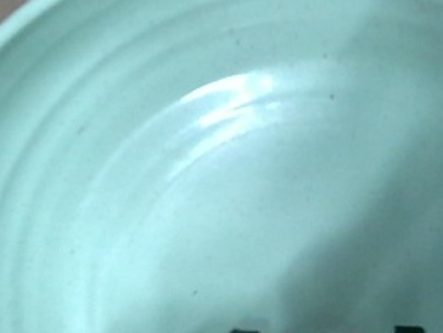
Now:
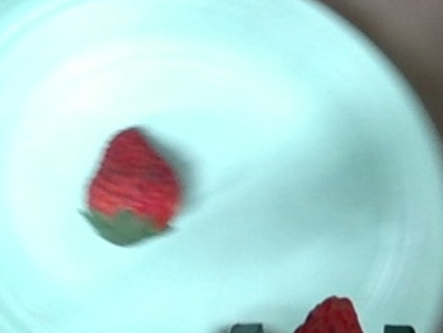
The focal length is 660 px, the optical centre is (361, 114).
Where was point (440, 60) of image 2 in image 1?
out of view
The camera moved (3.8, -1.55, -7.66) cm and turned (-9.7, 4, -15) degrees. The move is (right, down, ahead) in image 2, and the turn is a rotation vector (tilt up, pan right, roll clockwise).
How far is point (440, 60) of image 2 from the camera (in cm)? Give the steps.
Same point in image 1: out of view, so can't triangulate
Estimated depth ≈ 22.7 cm
